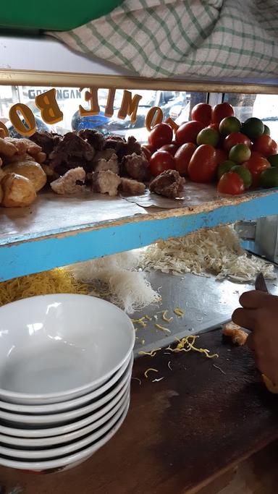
Input: What's the camera depth reading for the chunk of cooked meat @ <72, 151>?
Output: 32.3 inches.
Input: What depth would a depth sensor at the camera report for the red tomato @ <203, 164>?
Output: 33.5 inches.
Input: What's the camera depth reading for the fried snack @ <29, 172>?
Output: 28.9 inches.
Input: Estimate, in the real 3D scene, the distance from the red tomato @ <203, 164> to the fried snack @ <29, 172>.
Output: 12.1 inches.
Input: What's the depth to pixel <160, 419>?
Output: 28.0 inches.
Input: Can you estimate how far pixel <229, 217> is from the chunk of cooked meat @ <72, 151>?
Output: 11.5 inches.
